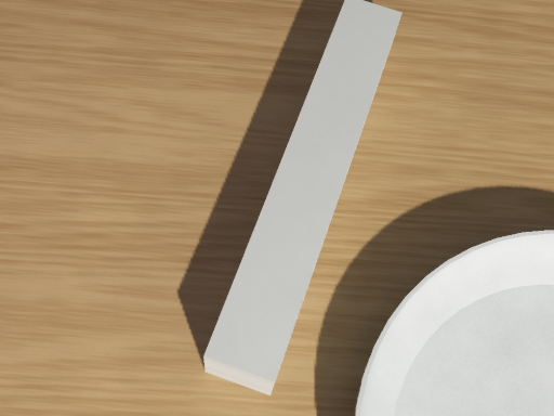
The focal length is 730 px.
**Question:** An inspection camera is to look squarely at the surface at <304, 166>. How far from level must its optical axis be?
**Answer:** 90 degrees.

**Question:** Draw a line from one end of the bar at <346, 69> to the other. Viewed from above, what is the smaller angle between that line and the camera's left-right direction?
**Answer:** 71 degrees.

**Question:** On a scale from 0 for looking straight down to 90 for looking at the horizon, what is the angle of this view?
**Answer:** 26 degrees.

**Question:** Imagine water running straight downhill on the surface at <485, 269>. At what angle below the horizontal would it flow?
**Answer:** 41 degrees.

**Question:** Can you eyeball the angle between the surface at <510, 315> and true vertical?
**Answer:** 90 degrees.

